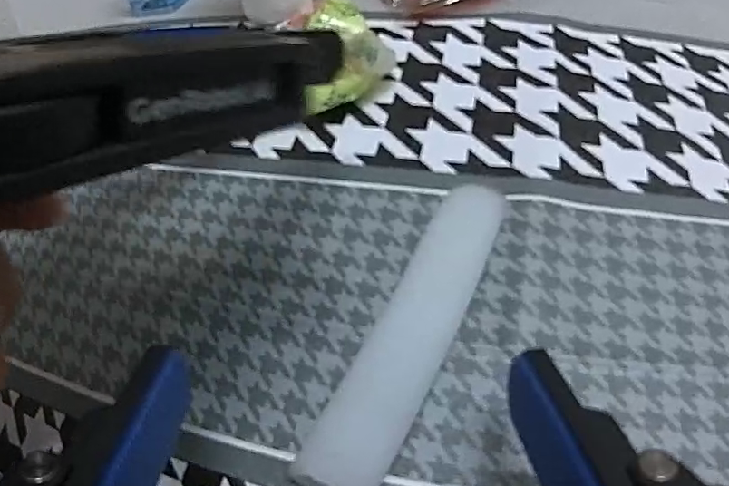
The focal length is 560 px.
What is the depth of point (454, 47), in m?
0.266
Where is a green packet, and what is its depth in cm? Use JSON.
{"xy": [368, 61], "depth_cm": 22.6}
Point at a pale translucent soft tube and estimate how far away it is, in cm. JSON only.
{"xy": [347, 454], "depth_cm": 13.2}
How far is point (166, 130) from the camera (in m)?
0.088
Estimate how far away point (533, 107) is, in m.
0.227
